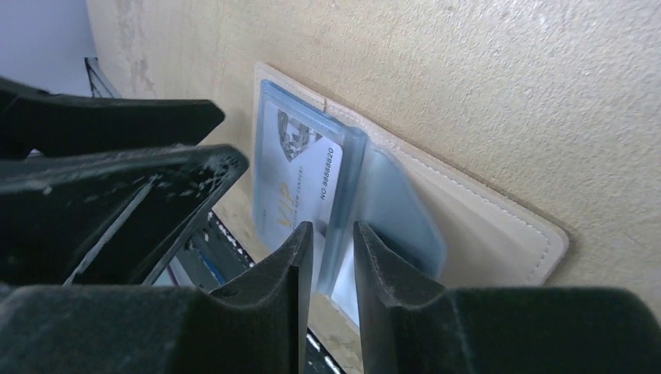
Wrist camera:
**Question:** Is the sleeve seen at (397, 211) inside 1.4 cm of the manipulator's finger tips? (Y/N)
**Answer:** N

